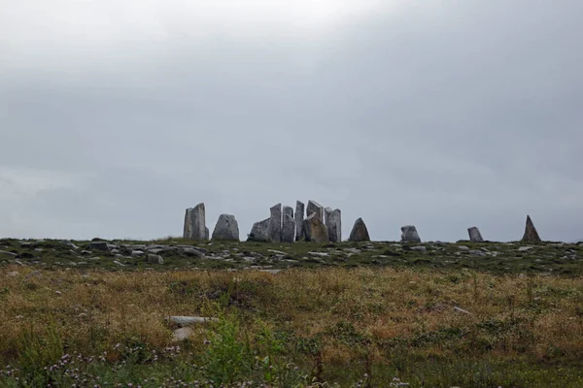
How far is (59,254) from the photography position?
86.3ft

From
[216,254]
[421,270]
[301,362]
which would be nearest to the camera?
[301,362]

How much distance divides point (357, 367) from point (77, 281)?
36.0ft

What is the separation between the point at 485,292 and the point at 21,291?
45.5 feet

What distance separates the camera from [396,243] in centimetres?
3688

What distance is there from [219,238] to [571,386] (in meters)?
29.8

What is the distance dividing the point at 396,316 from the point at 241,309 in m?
4.19

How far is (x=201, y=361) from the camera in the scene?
9086 millimetres

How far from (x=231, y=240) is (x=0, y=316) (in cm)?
2396

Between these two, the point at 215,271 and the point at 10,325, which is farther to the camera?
the point at 215,271

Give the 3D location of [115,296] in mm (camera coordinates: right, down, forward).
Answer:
(-4890, 2843, 16594)

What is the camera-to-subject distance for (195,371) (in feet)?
27.6

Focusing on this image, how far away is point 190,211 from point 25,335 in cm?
3006

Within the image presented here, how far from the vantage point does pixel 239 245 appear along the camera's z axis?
33.6m

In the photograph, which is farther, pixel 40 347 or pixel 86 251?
pixel 86 251

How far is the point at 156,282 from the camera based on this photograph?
60.4 ft

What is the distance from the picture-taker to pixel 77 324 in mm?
13648

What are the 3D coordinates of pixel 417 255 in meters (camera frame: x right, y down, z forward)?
(6.28, 3.08, 29.86)

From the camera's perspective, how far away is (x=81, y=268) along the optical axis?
2283 cm

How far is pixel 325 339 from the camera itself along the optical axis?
1342 cm

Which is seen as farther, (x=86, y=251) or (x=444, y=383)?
(x=86, y=251)

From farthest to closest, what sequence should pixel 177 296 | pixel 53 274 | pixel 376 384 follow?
pixel 53 274 > pixel 177 296 > pixel 376 384

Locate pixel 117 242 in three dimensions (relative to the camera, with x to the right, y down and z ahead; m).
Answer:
(-9.95, 2.74, 34.12)
